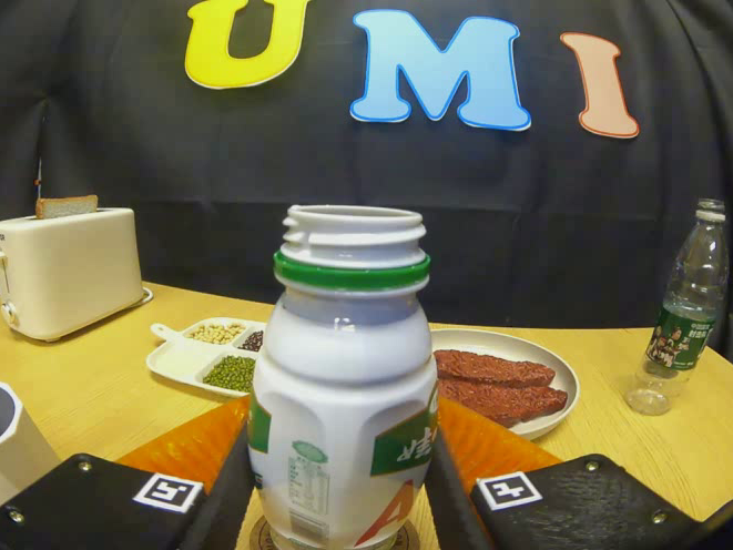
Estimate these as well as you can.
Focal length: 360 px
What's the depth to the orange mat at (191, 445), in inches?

3.7 inches from the camera.

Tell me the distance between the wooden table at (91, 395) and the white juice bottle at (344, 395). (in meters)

Around 0.305 meters, point to point.

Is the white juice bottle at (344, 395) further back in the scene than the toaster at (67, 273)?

No

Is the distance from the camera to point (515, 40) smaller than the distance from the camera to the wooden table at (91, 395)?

No

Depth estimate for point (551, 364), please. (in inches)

It's 13.1 inches away.

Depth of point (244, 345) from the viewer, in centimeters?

Roughly 37.1 centimeters from the viewpoint.

